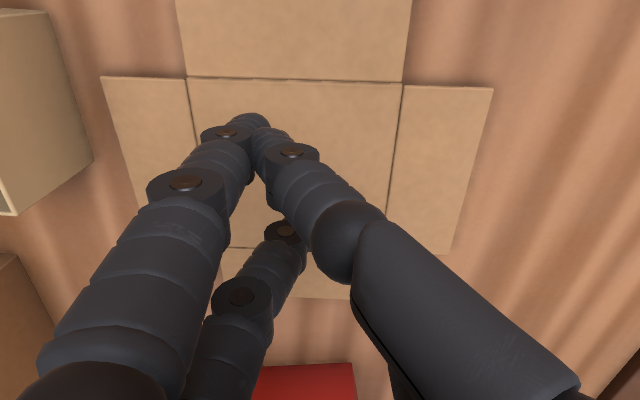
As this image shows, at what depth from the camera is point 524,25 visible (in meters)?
0.16

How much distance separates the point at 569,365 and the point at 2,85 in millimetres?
415

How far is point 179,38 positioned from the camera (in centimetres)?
17.2

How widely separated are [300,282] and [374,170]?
0.10 meters

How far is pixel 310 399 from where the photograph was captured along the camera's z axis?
279mm

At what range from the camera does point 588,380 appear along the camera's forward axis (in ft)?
0.98

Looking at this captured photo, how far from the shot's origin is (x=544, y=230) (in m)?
0.22

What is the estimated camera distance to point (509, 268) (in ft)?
0.78

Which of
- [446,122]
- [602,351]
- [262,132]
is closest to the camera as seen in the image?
[262,132]

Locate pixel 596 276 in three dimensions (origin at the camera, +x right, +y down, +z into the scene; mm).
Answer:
(189, 52, 239)

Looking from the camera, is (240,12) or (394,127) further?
(394,127)

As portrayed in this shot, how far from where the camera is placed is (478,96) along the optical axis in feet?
0.57

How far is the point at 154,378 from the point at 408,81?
0.17 metres

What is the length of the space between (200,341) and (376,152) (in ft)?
0.44

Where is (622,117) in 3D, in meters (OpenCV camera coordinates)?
(0.158, -0.043, 0.182)

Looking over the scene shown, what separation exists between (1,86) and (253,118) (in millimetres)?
113

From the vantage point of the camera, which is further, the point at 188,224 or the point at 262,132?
the point at 262,132

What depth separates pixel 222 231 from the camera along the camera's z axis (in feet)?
0.26

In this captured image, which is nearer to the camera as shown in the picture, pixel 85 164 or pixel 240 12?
pixel 240 12

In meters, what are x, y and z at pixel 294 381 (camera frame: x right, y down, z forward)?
(-0.022, 0.153, 0.294)

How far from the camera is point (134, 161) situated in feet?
0.66

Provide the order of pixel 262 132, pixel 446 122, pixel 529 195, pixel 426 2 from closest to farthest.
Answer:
pixel 262 132, pixel 426 2, pixel 446 122, pixel 529 195

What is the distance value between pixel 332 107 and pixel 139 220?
129 mm
